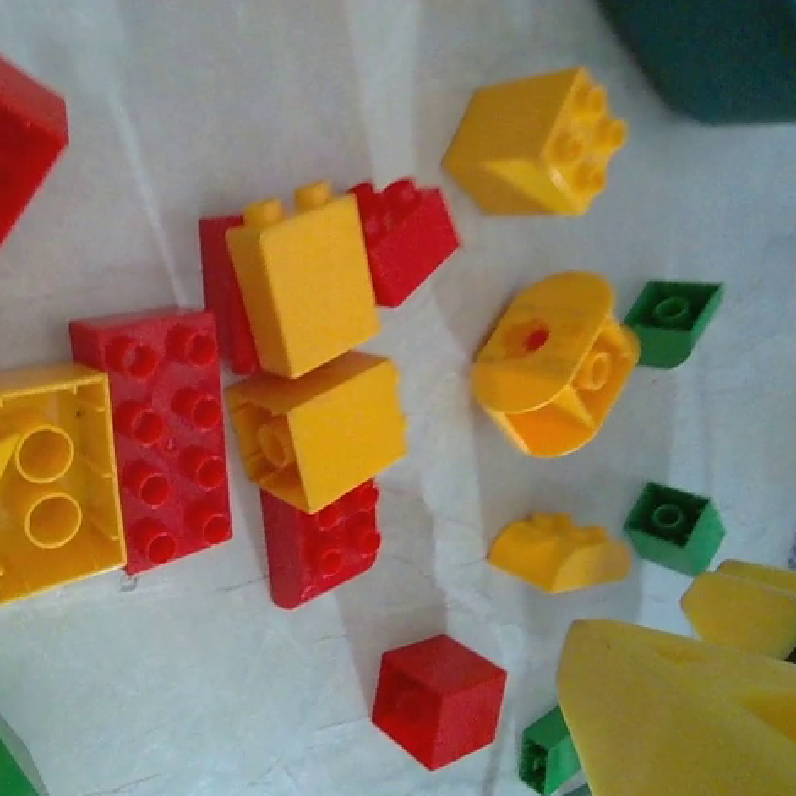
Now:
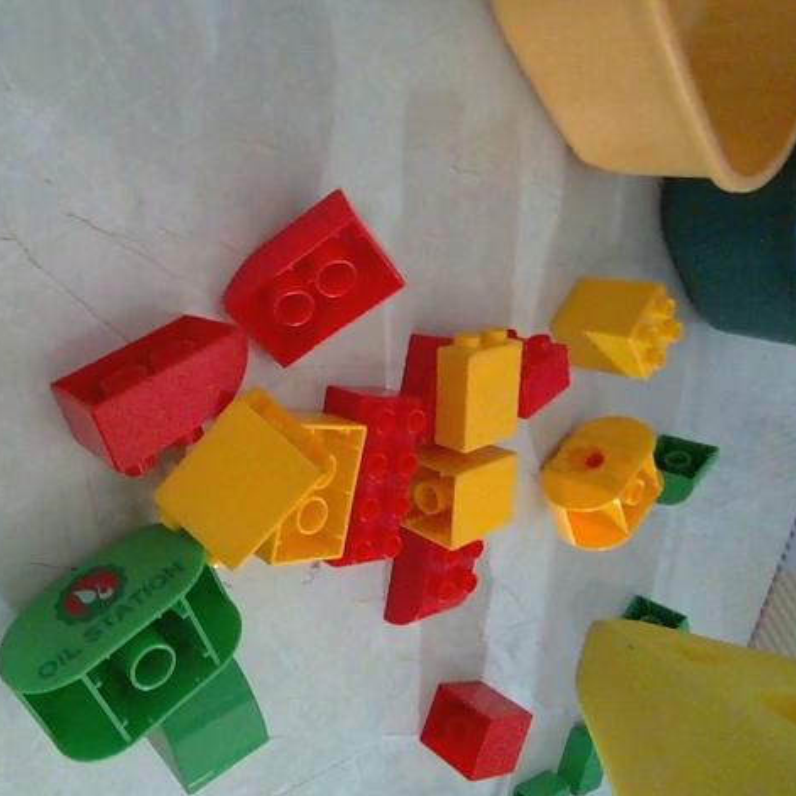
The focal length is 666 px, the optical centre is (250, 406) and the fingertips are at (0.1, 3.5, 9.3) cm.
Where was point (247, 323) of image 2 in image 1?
out of view
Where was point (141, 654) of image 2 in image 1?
out of view
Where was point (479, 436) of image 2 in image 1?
[313, 349]
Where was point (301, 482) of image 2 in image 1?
out of view
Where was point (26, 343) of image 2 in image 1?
out of view
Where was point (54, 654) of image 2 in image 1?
out of view
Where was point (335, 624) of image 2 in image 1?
[195, 627]
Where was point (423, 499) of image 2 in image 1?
[270, 448]
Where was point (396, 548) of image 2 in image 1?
[224, 528]
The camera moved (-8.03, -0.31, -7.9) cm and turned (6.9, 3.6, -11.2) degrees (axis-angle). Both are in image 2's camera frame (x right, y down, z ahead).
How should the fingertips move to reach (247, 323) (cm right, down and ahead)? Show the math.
In image 1: out of view, so can't triangulate
Depth by eye ≈ 20.7 cm
Right of the camera = (x - centre x) · depth / focal length = (247 - 250) · 20.7 / 666 = -0.1 cm
Down from the camera = (y - centre y) · depth / focal length = (323 - 406) · 20.7 / 666 = -2.6 cm
Offset = (right, down, depth) - fingertips = (-0.1, -2.6, 20.7) - (0.1, 3.5, 9.3) = (-0.2, -6.1, 11.4) cm
Between the fingers? no
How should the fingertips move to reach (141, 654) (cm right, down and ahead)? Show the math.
In image 1: out of view, so can't triangulate
Depth by eye ≈ 17.0 cm
Right of the camera = (x - centre x) · depth / focal length = (141 - 250) · 17.0 / 666 = -2.8 cm
Down from the camera = (y - centre y) · depth / focal length = (654 - 406) · 17.0 / 666 = 6.3 cm
Offset = (right, down, depth) - fingertips = (-2.8, 6.3, 17.0) - (0.1, 3.5, 9.3) = (-2.9, 2.8, 7.7) cm
Between the fingers? no
